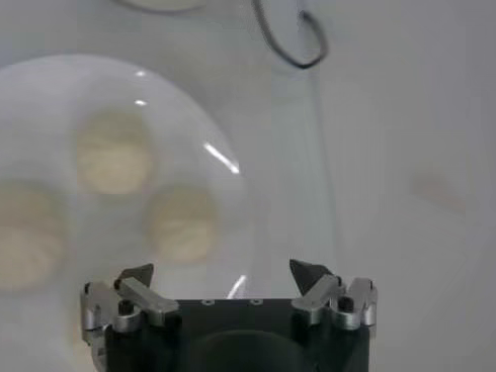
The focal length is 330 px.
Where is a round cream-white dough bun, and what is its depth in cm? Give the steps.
Pixel: (7, 227)
Edge pixels: (7, 181), (7, 290)
Apparent size = 290 - 181 = 109 px
Physical size ≈ 8.6 cm
Distance from the camera = focal length × physical size / apparent size = 330 × 8.6 / 109 = 26.0 cm
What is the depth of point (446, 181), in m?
0.405
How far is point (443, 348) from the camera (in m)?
0.410
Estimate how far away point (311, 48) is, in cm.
54.8
